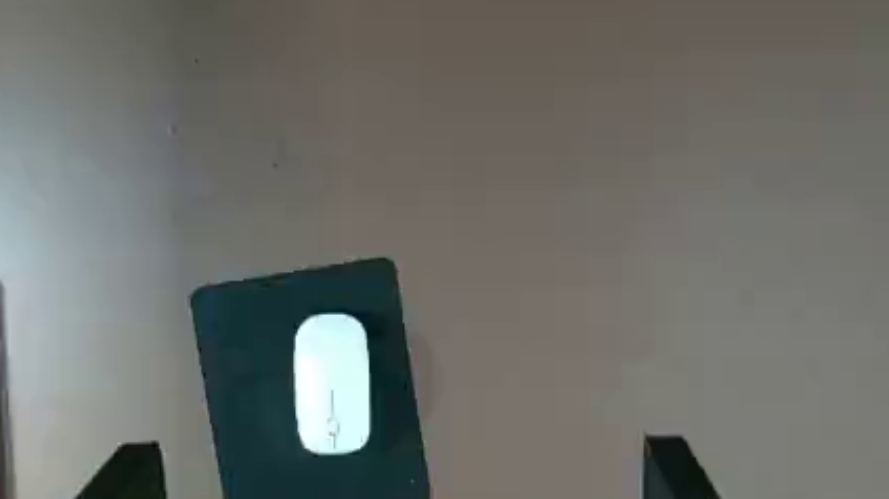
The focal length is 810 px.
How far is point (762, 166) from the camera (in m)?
0.684
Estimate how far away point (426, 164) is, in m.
0.658
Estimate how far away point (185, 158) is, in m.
0.641
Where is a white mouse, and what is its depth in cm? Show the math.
Location: (330, 342)
Endpoints: (332, 313), (332, 453)
Apparent size = 453 - 313 = 140 px
True size ~ 10.7 cm
Depth = focal length * true size / apparent size = 810 * 10.7 / 140 = 61.9 cm
